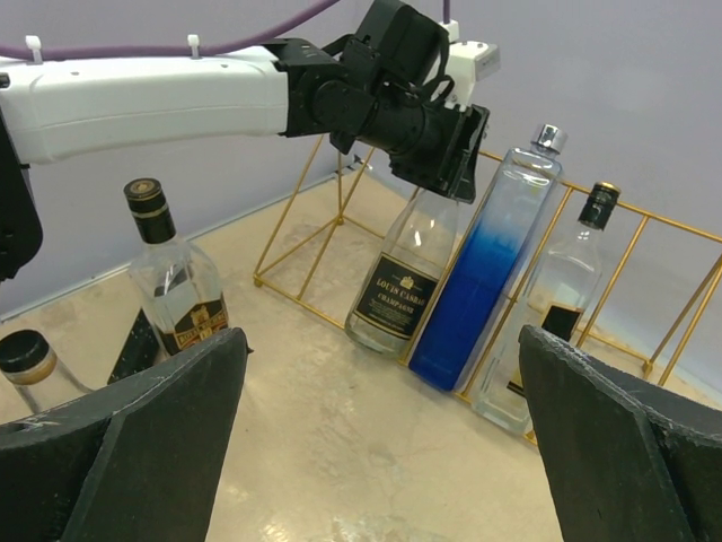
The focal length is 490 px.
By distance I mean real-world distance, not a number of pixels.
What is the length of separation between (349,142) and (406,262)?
0.173 meters

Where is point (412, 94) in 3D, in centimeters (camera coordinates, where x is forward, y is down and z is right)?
(43.9, -15.8, 4.6)

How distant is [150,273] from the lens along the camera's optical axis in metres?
0.432

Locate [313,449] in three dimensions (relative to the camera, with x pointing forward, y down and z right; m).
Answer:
(0.531, 0.194, -0.051)

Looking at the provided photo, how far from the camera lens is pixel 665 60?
20.03 inches

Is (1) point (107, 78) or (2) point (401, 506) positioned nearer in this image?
(1) point (107, 78)

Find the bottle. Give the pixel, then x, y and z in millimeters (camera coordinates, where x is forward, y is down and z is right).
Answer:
[405, 282], at (557, 14, 51)

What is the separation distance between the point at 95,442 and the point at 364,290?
49.9 cm

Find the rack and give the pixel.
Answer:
(687, 232)

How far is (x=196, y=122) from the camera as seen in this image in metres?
0.351

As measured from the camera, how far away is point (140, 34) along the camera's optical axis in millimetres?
642

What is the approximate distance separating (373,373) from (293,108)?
1.122ft

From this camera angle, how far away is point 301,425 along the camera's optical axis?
55.4 centimetres

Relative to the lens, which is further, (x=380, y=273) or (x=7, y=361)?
(x=380, y=273)

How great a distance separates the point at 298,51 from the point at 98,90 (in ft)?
0.505

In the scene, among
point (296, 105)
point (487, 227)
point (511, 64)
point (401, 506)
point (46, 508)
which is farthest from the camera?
point (511, 64)

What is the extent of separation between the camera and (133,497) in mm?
90

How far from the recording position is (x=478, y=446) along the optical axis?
0.532 metres

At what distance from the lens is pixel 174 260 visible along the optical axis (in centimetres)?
43.5
